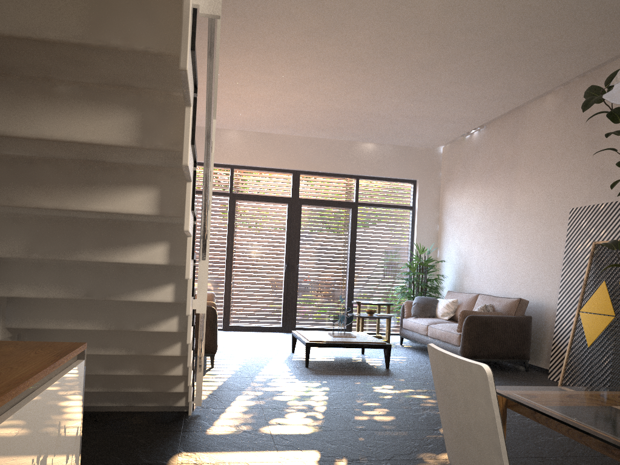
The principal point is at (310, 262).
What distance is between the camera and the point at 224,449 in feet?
10.9

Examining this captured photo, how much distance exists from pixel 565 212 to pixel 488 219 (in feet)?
5.96

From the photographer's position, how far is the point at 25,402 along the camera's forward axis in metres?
1.12

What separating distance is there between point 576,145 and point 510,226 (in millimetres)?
1585

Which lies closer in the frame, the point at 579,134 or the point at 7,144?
the point at 7,144

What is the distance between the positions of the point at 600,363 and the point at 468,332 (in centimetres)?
146

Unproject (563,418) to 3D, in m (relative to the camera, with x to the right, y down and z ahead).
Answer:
(0.80, 0.49, 1.69)

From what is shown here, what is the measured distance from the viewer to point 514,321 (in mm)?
6595

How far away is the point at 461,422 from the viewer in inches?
62.1

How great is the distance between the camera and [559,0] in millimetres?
4352

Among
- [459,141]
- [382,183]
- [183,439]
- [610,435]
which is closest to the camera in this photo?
[610,435]

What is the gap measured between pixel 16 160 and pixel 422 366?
5.77m

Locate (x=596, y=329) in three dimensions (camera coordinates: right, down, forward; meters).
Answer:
(2.91, 0.68, 5.46)

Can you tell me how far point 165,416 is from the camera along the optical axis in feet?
13.1

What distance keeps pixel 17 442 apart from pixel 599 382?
5435 mm

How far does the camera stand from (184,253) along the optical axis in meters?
2.15

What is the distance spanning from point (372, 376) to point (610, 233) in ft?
9.64

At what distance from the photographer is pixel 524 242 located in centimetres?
726

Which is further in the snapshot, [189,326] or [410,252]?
[410,252]

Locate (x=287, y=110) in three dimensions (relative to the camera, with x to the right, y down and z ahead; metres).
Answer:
(-0.32, -2.19, 7.74)

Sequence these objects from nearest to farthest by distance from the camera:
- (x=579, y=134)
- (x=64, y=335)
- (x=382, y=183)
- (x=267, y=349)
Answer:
(x=64, y=335) → (x=579, y=134) → (x=267, y=349) → (x=382, y=183)

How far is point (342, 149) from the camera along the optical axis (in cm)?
967

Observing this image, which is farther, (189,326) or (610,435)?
(189,326)
